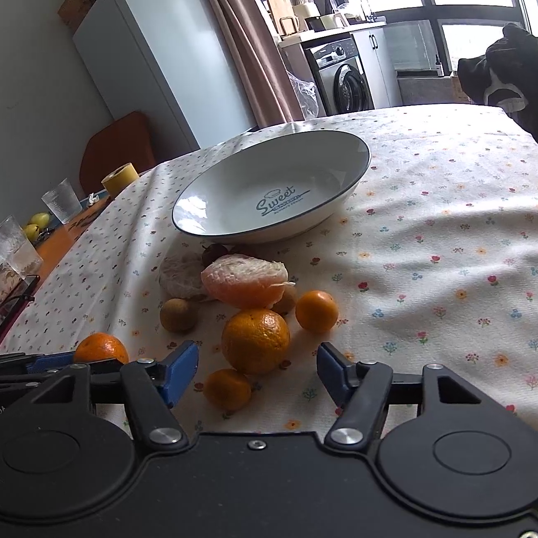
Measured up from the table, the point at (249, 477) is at 0.097 m.
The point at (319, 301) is 0.021 m above the table.
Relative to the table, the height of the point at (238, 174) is 0.020 m.
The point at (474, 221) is 0.000 m above the table.
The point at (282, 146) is 0.030 m above the table.
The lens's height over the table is 0.151 m.
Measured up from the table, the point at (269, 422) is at 0.000 m.
